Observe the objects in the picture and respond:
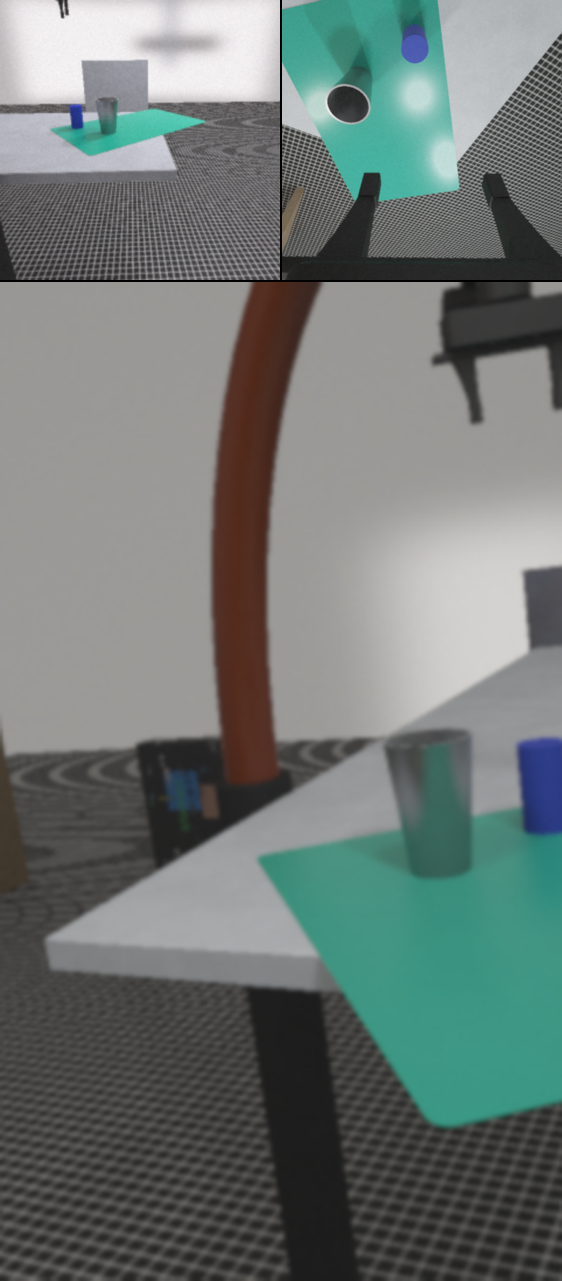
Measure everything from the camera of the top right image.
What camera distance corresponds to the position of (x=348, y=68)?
0.44 metres

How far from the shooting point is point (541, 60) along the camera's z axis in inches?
49.08

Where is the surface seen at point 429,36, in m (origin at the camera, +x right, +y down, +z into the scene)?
(0.012, -0.183, 0.418)

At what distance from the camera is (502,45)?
435 mm

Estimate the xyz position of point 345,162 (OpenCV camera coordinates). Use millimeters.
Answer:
(-192, 56, 582)

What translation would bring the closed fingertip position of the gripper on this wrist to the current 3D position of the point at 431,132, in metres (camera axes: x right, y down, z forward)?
(0.017, -0.038, 0.406)

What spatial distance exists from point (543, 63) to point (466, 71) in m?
1.00

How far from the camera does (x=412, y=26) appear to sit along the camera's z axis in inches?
15.43

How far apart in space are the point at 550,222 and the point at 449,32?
7.237ft

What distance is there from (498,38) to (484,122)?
17.8cm

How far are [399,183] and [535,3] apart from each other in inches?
19.09

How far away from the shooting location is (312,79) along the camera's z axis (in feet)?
1.49

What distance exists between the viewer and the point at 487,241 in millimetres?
2248

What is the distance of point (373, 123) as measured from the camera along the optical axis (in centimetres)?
51.9

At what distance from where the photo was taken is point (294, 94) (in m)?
0.47

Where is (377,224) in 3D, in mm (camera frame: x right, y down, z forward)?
(-390, 731, 2031)

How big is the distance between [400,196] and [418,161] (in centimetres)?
14.0

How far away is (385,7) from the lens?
15.27 inches

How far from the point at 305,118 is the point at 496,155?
135.9 centimetres
